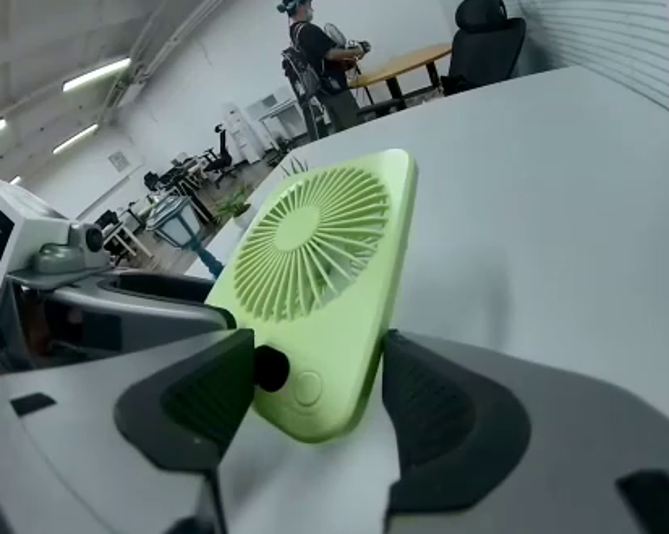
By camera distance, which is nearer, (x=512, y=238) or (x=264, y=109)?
(x=512, y=238)

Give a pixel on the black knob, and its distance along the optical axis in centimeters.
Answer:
(271, 368), 10.5 centimeters

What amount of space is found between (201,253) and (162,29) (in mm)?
5101

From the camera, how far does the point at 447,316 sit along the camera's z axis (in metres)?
0.221

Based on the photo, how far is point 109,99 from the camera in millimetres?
3206

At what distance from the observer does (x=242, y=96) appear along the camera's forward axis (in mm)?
3473

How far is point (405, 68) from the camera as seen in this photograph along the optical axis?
4.184 ft

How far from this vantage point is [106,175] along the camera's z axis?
163.42 inches

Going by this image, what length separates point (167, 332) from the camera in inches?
4.12

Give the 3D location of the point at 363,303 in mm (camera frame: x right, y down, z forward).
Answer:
(12, 15, 101)

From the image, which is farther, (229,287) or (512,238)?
(512,238)

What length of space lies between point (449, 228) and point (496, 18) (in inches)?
39.04

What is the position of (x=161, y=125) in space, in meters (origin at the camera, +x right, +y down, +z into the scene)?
(-4.083, -3.154, 4.291)

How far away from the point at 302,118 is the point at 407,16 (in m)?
2.254

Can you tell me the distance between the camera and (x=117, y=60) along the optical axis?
213.3 cm

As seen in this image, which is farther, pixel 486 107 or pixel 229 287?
pixel 486 107

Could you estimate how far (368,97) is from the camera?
2.788 m

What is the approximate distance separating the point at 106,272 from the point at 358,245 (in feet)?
0.579
